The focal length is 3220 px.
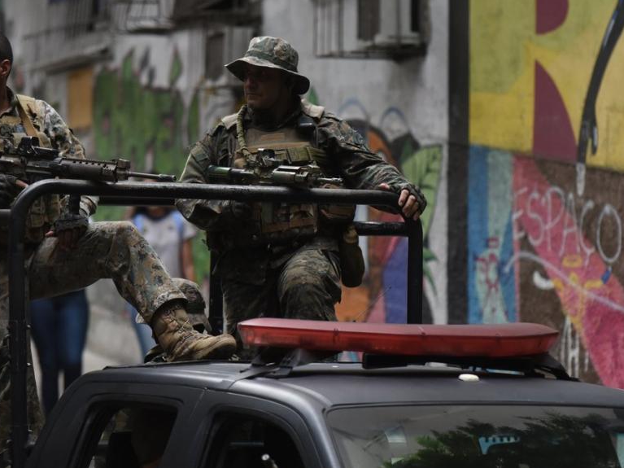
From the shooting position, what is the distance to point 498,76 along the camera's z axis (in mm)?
20318

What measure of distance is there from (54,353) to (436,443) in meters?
13.7

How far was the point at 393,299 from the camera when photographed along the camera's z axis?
22790mm

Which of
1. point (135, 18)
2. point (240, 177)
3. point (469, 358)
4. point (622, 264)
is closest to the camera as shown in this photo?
point (469, 358)

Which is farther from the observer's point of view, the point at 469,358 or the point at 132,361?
the point at 132,361

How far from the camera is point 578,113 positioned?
18698 millimetres

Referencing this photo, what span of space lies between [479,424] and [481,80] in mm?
13402

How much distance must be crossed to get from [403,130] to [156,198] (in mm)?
11915

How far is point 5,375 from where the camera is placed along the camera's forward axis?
34.6 ft

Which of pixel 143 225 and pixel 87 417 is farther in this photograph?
pixel 143 225

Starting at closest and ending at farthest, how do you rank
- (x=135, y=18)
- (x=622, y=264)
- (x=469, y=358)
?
(x=469, y=358) → (x=622, y=264) → (x=135, y=18)

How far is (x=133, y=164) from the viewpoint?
3075cm

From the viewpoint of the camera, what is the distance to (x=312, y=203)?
10.2m

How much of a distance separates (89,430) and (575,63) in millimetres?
10485

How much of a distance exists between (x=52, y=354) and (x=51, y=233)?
10.1 metres

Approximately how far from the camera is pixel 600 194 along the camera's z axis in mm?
18295

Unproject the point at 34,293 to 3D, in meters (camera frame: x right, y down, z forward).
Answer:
(-0.96, 0.21, 11.15)

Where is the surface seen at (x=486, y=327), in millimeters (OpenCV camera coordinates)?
(437, 234, 8052)

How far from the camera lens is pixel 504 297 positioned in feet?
66.4

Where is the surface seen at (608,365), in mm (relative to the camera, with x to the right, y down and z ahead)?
(1666, 737, 18144)

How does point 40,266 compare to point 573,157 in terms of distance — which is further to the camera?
point 573,157

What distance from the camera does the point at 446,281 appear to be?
70.2ft

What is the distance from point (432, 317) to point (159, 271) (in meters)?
11.5
